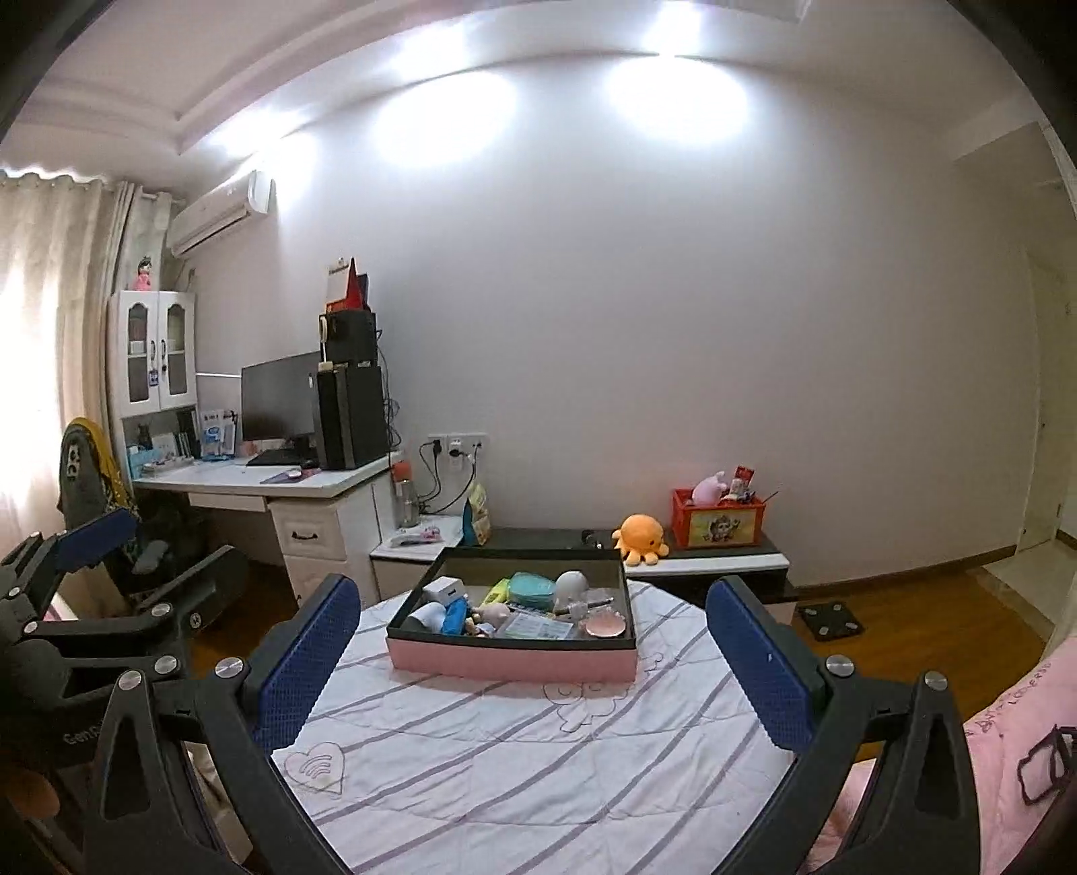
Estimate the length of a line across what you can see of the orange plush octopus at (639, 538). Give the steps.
Physical size ≈ 17.1 cm
Edges: (632, 515), (647, 564)
Size in the image = √((647 − 632)² + (564 − 515)²) = 51 px
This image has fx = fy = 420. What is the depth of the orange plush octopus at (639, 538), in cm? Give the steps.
Depth = focal length × physical size ÷ size in the image = 420 × 17.1 ÷ 51 = 140.8 cm
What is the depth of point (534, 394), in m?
1.564
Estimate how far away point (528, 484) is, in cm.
163.8
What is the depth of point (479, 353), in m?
1.563
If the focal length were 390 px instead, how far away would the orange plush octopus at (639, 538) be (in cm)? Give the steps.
Depth = focal length × physical size ÷ size in the image = 390 × 17.1 ÷ 51 = 130.8 cm
